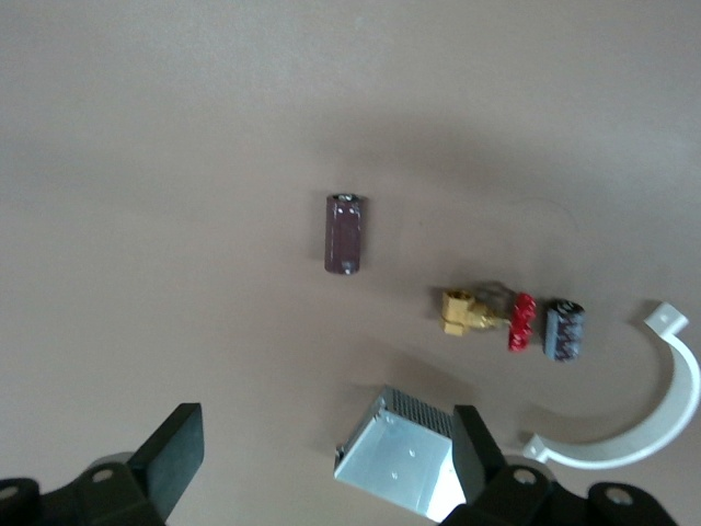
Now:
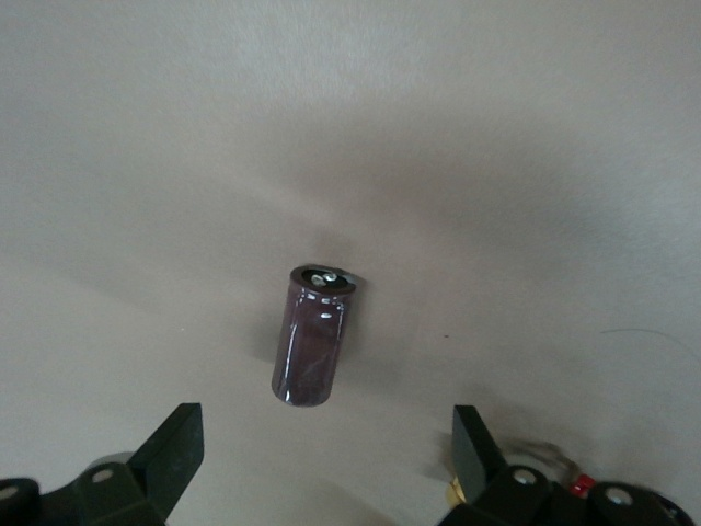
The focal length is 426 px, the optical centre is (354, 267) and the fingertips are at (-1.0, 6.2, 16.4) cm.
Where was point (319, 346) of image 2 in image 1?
[349, 237]
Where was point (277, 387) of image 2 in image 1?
[328, 265]
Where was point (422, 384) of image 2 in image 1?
[412, 255]
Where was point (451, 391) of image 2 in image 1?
[431, 257]
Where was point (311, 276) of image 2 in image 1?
[338, 197]
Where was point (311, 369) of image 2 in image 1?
[347, 251]
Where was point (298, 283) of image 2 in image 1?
[331, 201]
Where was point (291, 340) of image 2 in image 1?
[332, 234]
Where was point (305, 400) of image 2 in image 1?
[345, 269]
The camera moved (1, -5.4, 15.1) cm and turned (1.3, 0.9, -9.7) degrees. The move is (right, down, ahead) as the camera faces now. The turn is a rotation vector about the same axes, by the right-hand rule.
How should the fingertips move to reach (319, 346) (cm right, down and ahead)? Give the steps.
Same point in image 1: (349, 237)
Lens distortion: small
With the camera's turn undone = (349, 237) rotated by (-1.3, -0.9, 9.7) degrees = (347, 246)
Parallax in y = 246 - 346 = -100 px
Pixels from centre = 246 - 267 = -21 px
Depth = (focal length * move down - pixels from centre * move ahead) / parallax = (426 * (-5.4) - (-21) * 15.1) / (-100) = (-2300.4 - (-317.1)) / (-100) = -1983.3 / (-100) = 19.8 cm
Right of the camera = (x - centre x) * depth / focal length = (319 - 354) * 19.8 / 426 = -1.6 cm
Down from the camera = (y - centre y) * depth / focal length = (346 - 267) * 19.8 / 426 = 3.7 cm
Offset = (right, down, depth) - fingertips = (-1.6, 3.7, 19.8) - (-1.0, 6.2, 16.4) = (-0.6, -2.5, 3.4) cm
Would closing now pinch that exact spot? no
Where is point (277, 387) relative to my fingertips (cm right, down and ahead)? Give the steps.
Same point in image 1: (328, 265)
Lens distortion: small
With the camera's turn undone = (328, 265) rotated by (-1.3, -0.9, 9.7) degrees = (321, 270)
Parallax in y = 270 - 387 = -117 px
Pixels from centre = 270 - 267 = 3 px
Depth = (focal length * move down - pixels from centre * move ahead) / parallax = (426 * (-5.4) - 3 * 15.1) / (-117) = (-2300.4 - 45.3) / (-117) = -2345.7 / (-117) = 20.0 cm
Right of the camera = (x - centre x) * depth / focal length = (277 - 354) * 20.0 / 426 = -3.6 cm
Down from the camera = (y - centre y) * depth / focal length = (387 - 267) * 20.0 / 426 = 5.6 cm
Offset = (right, down, depth) - fingertips = (-3.6, 5.6, 20.0) - (-1.0, 6.2, 16.4) = (-2.6, -0.6, 3.6) cm
Would closing now pinch that exact spot? no
